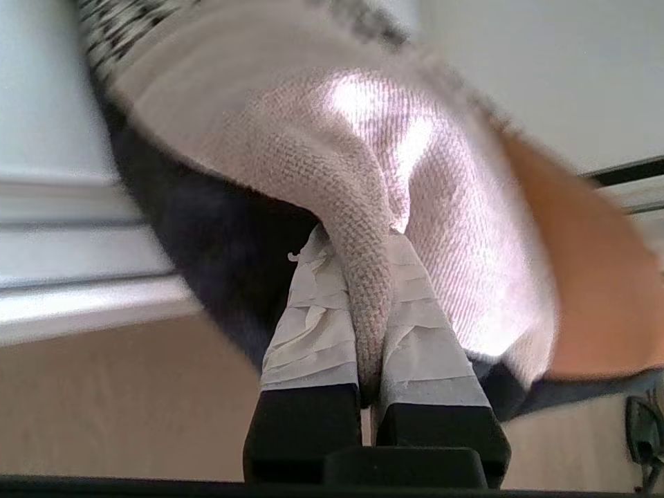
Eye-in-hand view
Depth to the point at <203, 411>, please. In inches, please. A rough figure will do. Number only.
17

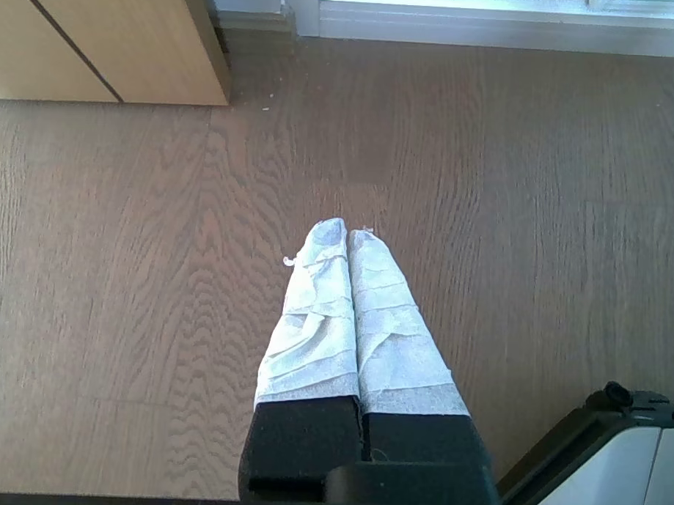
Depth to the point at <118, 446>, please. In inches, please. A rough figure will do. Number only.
24

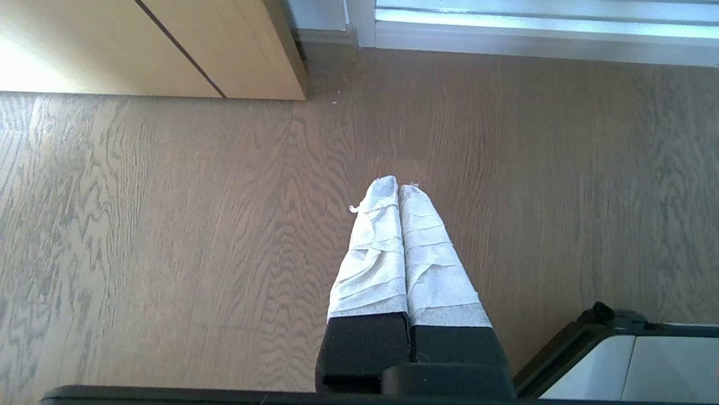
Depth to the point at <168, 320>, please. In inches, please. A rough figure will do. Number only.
25

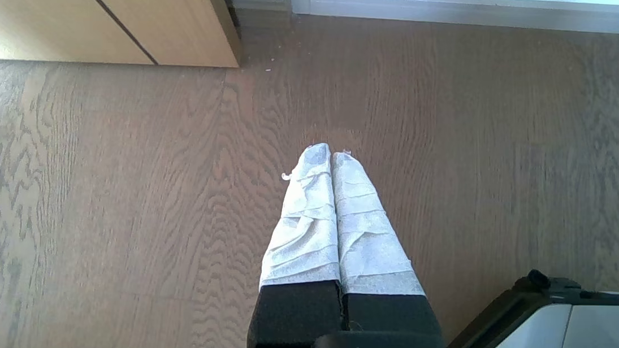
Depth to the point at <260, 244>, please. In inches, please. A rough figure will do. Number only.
25

